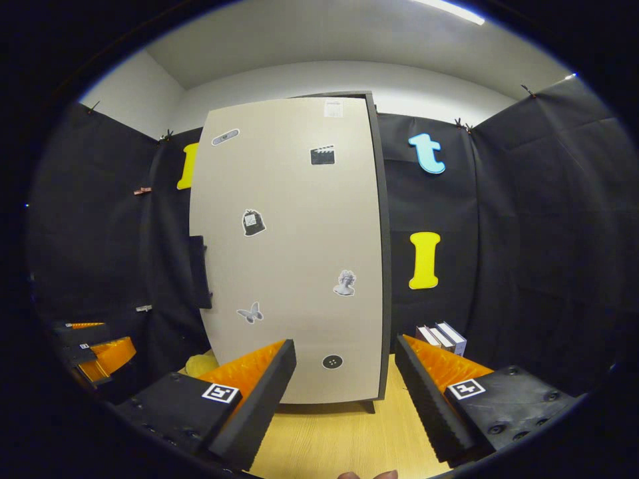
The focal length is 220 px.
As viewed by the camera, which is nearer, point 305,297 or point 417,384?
point 417,384

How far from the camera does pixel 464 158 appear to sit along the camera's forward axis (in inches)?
35.37

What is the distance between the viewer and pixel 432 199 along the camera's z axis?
0.910 m

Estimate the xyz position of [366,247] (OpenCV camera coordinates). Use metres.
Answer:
(0.079, 0.016, 0.353)

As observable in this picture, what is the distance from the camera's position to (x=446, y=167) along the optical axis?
35.45 inches

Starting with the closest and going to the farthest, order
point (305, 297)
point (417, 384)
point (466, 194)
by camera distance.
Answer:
point (417, 384), point (305, 297), point (466, 194)

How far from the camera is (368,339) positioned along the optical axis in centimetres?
35.3

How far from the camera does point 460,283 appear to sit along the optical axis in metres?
0.895

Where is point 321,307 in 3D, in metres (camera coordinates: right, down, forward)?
(0.002, 0.133, 0.350)

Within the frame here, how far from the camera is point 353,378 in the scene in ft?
1.153

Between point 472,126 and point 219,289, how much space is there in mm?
1581

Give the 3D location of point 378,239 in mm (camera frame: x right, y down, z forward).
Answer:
(100, 0, 353)

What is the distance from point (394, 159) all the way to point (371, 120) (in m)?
0.611

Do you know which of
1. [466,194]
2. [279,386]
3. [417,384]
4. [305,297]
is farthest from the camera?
[466,194]

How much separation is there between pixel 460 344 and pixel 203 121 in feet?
5.438

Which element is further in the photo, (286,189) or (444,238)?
(444,238)

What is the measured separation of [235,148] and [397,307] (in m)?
0.955

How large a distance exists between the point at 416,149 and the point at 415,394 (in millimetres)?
1121

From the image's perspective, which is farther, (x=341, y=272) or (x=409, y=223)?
(x=409, y=223)

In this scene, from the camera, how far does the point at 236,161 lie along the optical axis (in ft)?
1.156

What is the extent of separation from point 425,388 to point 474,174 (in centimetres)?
123.1

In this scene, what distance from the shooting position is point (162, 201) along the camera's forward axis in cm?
89.2

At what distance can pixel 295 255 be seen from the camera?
350 mm
